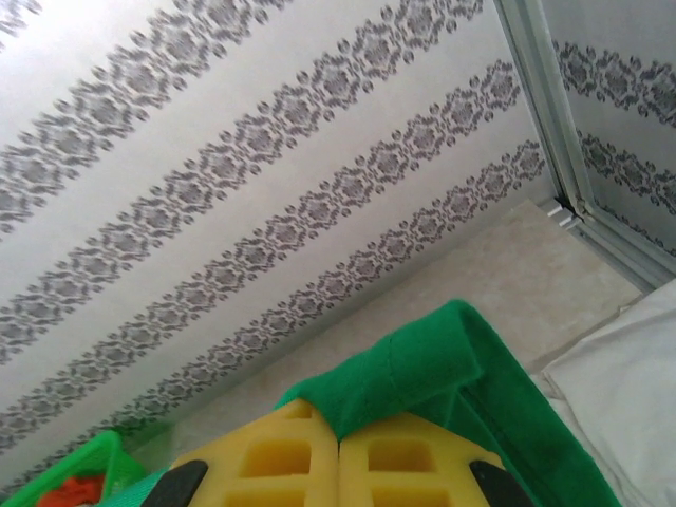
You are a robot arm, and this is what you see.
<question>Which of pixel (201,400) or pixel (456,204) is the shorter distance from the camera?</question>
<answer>pixel (456,204)</answer>
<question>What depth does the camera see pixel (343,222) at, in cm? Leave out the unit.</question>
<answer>62.3</answer>
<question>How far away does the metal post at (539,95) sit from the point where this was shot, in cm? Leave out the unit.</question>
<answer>54.4</answer>
